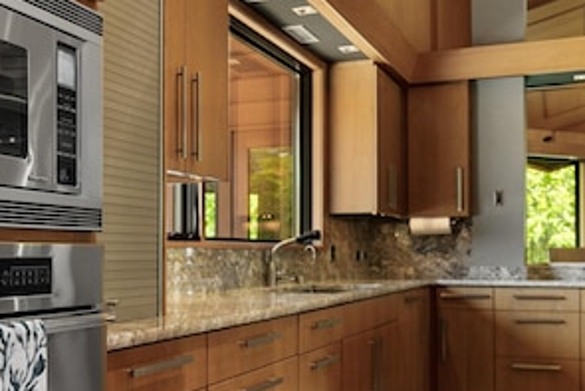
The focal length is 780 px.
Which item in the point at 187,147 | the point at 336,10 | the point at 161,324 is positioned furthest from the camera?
the point at 336,10

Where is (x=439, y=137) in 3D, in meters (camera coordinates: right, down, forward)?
(1.06, -0.41, 5.88)

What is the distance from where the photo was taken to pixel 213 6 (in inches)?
111

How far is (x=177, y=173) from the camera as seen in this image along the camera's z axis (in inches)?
102

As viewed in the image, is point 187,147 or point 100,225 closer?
point 100,225

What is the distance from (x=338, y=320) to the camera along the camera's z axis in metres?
3.41

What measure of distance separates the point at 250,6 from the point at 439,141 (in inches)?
94.8

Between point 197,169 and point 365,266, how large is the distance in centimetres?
347

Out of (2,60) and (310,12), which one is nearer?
(2,60)

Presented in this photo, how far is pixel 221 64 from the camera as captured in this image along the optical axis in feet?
9.33

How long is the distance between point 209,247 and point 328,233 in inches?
68.8

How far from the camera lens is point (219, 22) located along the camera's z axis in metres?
2.85

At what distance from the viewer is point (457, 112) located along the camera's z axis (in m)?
5.87

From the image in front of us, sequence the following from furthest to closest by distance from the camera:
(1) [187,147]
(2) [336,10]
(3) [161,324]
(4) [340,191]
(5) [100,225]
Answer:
(4) [340,191] > (2) [336,10] > (1) [187,147] > (3) [161,324] > (5) [100,225]

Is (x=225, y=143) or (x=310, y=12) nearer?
(x=225, y=143)

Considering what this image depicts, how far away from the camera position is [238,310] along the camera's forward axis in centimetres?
251

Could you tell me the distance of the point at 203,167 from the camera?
269cm

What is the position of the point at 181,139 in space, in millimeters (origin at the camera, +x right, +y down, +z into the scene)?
(-364, -179, 2557)

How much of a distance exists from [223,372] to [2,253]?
104 centimetres

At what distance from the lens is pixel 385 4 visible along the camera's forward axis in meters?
5.62

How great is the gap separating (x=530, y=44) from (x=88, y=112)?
4.66m

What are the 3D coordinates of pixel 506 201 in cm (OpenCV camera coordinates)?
(153, 5, 578)

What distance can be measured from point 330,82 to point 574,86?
1.94 metres
